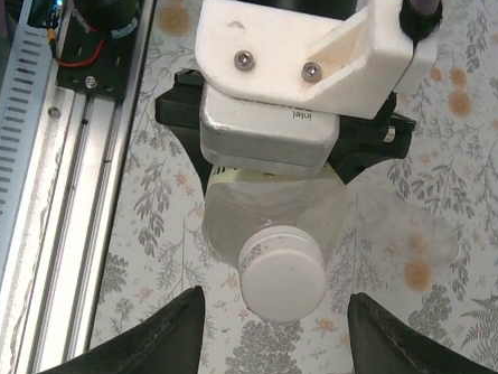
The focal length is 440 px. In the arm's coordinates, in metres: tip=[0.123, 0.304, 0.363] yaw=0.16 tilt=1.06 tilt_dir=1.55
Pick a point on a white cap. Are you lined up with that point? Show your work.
White cap: at (282, 268)
Spot straight below the gripper: (275, 301)
Error right in the picture ≈ 0.001 m
Error up in the picture ≈ 0.010 m
Picture right, in the arm's axes = (cos(yaw), sin(yaw)) = (cos(0.16), sin(0.16)) = (0.987, 0.159)
Picture up, in the arm's axes = (-sin(yaw), cos(yaw)) = (-0.159, 0.987)
Move = error right × picture right + error up × picture up = 0.001 × (0.987, 0.159) + 0.010 × (-0.159, 0.987) = (-0.001, 0.010) m
Target = tip + move = (0.123, 0.304) + (-0.001, 0.010) = (0.122, 0.314) m
Distance to move = √((-0.001)² + 0.010²) = 0.010 m
Lined up (within 0.02 m)? 0.010 < 0.02, so yes
